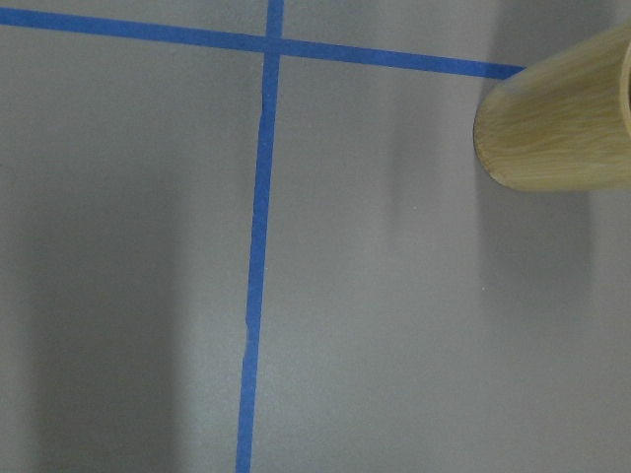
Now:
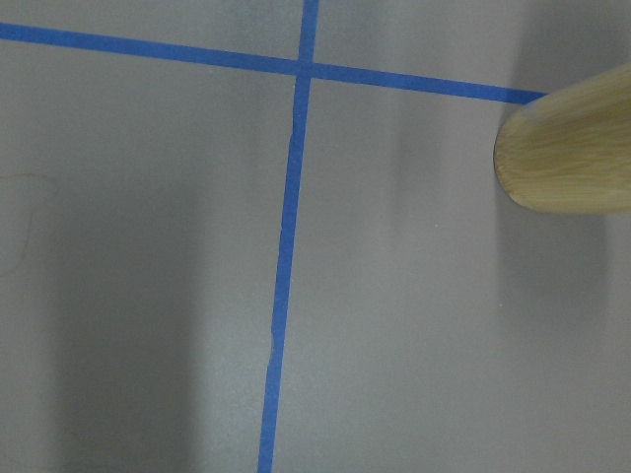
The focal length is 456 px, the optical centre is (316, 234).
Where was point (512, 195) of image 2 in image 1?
[492, 174]
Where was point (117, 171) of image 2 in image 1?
[78, 158]
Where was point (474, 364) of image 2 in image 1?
[457, 349]
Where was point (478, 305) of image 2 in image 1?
[460, 290]
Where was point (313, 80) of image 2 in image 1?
[282, 57]
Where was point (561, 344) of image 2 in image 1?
[546, 327]
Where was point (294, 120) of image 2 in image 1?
[263, 100]
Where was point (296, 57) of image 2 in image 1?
[263, 33]
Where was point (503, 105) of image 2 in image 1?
[482, 81]
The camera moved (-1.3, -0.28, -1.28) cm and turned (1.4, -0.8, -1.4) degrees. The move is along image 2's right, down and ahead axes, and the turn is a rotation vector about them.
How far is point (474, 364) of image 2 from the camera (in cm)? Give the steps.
Same point in image 1: (457, 349)
Lens distortion: small
Corrected for the turn = (457, 349) rotated by (-1.4, 0.8, 1.4) degrees = (462, 365)
Shift in x = 462 − 474 = -12 px
Pixels from centre = 462 − 316 = 146 px
Depth = (focal length × move right − pixels from centre × move ahead) / shift = (456 × (-1.3) − 146 × (-1.28)) / (-12) = (-592.8 − (-186.88)) / (-12) = -405.92 / (-12) = 33.8 cm
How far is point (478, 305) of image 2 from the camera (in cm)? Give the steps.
Same point in image 1: (460, 290)
Lens distortion: small
Corrected for the turn = (460, 290) rotated by (-1.4, 0.8, 1.4) degrees = (466, 305)
Shift in x = 466 − 478 = -12 px
Pixels from centre = 466 − 316 = 150 px
Depth = (focal length × move right − pixels from centre × move ahead) / shift = (456 × (-1.3) − 150 × (-1.28)) / (-12) = (-592.8 − (-192)) / (-12) = -400.8 / (-12) = 33.4 cm
